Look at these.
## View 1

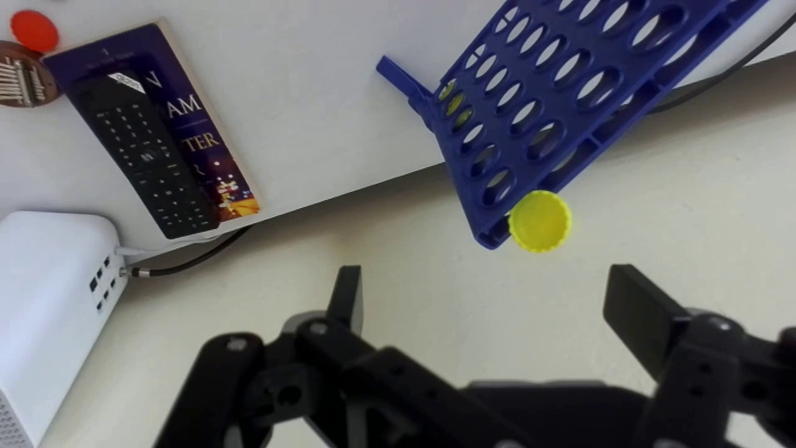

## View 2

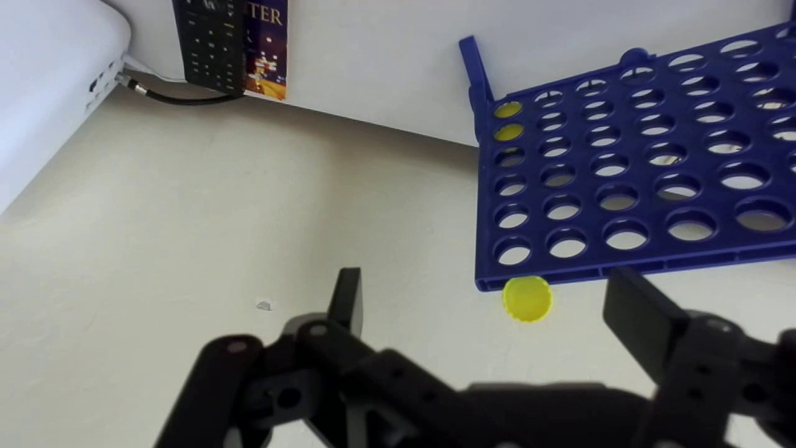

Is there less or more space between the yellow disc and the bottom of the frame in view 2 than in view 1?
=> Less
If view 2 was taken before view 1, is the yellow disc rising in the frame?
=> Yes
